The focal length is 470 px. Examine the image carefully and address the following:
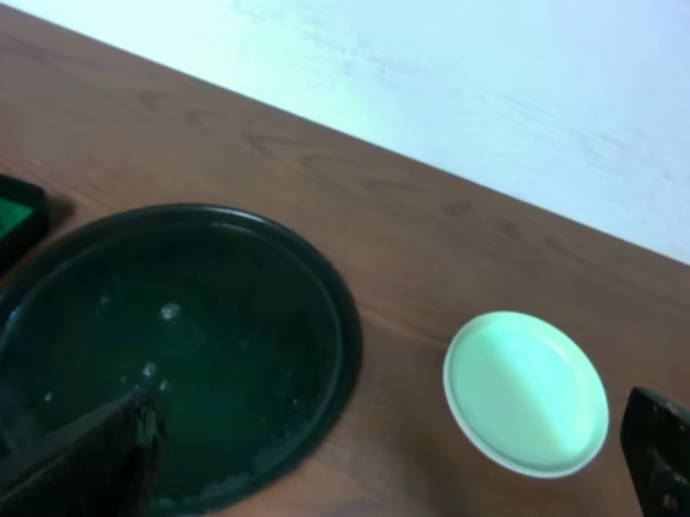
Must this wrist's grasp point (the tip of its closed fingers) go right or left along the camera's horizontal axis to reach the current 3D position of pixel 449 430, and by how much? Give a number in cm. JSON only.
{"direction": "right", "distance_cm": 10.1}

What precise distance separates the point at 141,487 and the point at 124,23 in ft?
2.977

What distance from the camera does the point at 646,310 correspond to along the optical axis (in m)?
0.640

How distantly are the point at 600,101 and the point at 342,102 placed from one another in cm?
38.5

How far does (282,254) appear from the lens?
591 millimetres

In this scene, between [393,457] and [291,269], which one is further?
[291,269]

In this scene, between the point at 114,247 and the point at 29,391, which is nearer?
the point at 29,391

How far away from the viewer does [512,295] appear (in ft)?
2.023

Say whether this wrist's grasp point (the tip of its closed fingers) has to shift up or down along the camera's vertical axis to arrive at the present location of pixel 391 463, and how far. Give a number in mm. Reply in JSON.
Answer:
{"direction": "down", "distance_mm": 164}

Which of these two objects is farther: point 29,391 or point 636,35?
point 636,35

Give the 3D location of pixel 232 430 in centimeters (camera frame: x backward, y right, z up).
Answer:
(-44.4, -10.4, -16.0)

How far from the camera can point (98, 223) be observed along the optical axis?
564 mm

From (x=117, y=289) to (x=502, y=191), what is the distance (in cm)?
58.0

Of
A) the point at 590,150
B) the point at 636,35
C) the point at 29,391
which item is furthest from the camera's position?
the point at 590,150

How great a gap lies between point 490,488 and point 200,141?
60.4cm

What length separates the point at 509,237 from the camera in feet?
2.274

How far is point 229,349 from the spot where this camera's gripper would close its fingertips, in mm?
428

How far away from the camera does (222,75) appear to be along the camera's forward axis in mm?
808

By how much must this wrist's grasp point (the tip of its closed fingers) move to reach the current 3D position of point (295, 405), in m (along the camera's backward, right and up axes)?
(-0.373, -0.056, -0.111)

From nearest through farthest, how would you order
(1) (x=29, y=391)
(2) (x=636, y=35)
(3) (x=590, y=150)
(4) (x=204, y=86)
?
(1) (x=29, y=391)
(2) (x=636, y=35)
(3) (x=590, y=150)
(4) (x=204, y=86)

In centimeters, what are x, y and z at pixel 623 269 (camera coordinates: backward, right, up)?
(-69.0, 43.4, -1.7)

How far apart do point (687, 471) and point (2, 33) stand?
104.7cm

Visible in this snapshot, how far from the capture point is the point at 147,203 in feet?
2.036

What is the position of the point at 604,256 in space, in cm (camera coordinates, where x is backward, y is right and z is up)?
(-70.2, 41.0, 0.4)

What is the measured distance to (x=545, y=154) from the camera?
689mm

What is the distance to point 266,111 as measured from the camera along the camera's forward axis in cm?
80.0

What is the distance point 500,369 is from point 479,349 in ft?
0.108
